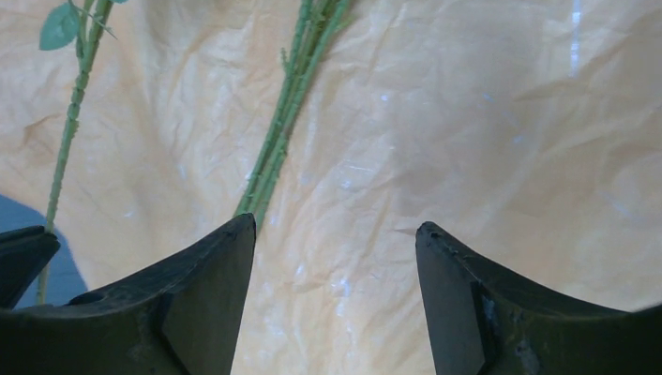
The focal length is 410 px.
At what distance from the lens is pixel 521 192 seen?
8.04 inches

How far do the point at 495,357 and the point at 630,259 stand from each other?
0.157 metres

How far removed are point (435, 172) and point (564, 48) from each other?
0.087 m

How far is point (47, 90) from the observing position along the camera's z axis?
1.104ft

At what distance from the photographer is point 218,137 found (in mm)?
315

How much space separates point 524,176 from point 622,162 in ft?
0.137

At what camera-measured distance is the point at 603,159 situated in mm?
183

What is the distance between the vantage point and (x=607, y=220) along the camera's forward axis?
0.186 m

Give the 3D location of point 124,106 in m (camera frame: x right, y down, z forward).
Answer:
(-0.168, -0.066, 0.330)

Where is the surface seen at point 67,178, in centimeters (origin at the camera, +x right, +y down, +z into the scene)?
(-24.8, -0.9, 38.6)

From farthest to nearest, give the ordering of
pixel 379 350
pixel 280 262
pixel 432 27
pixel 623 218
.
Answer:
pixel 280 262 > pixel 379 350 > pixel 432 27 > pixel 623 218

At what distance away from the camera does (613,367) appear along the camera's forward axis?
4.6cm

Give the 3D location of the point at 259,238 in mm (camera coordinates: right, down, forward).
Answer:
(-54, 39, 310)

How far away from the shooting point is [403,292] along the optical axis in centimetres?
24.7

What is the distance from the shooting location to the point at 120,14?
1.000ft

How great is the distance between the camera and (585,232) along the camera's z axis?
0.631 feet

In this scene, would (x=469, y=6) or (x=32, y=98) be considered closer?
(x=469, y=6)

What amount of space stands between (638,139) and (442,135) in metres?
0.089

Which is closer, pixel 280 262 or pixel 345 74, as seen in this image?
pixel 345 74

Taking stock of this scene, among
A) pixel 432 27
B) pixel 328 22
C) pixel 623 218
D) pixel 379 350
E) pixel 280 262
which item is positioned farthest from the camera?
pixel 280 262

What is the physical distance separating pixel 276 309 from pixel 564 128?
0.232 metres

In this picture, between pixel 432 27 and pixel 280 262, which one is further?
pixel 280 262

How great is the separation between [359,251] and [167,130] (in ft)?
0.611
